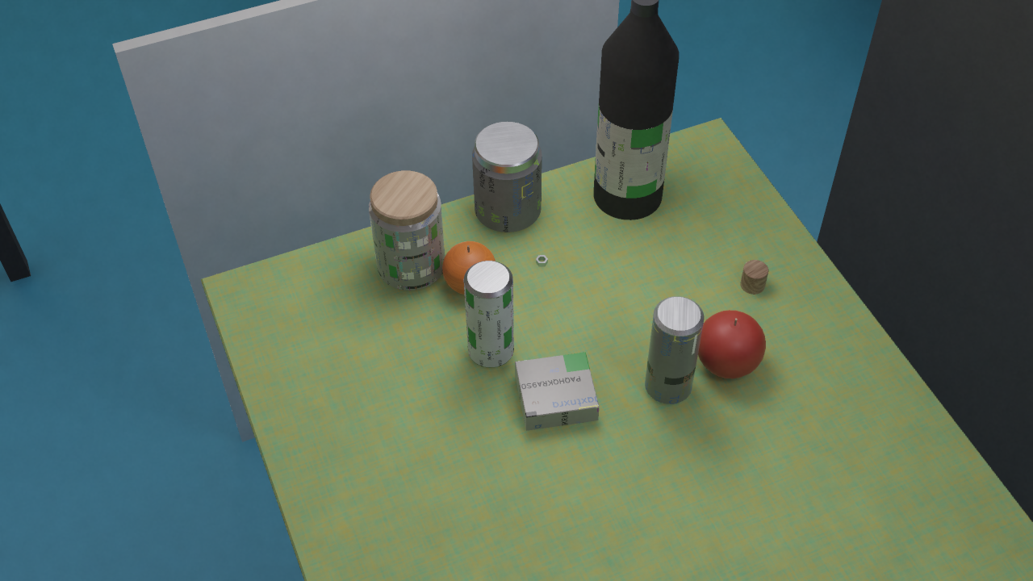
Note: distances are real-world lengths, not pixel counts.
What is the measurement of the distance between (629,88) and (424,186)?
0.258m

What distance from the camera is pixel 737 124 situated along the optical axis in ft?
9.519

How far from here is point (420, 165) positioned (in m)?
2.016

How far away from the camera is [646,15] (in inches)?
53.87

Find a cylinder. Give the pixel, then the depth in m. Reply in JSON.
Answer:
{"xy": [754, 277], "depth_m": 1.481}

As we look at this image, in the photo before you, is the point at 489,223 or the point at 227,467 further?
the point at 227,467

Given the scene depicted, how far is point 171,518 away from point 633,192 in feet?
3.864

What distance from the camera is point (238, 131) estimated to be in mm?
1814

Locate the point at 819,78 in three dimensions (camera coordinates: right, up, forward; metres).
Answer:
(0.723, 0.506, 3.000)

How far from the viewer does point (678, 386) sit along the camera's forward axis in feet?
4.503

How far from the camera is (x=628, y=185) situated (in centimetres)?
153.2

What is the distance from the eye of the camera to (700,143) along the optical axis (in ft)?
5.469

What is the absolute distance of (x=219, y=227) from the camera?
1.937 m

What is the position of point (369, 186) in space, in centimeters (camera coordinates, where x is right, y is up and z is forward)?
(-23.5, 16.7, 200.3)

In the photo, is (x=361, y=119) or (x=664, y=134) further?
(x=361, y=119)

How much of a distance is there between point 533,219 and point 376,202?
0.229 meters

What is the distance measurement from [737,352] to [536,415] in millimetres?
230

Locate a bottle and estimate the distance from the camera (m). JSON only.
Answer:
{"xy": [634, 114], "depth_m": 1.442}

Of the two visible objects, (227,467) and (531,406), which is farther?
(227,467)
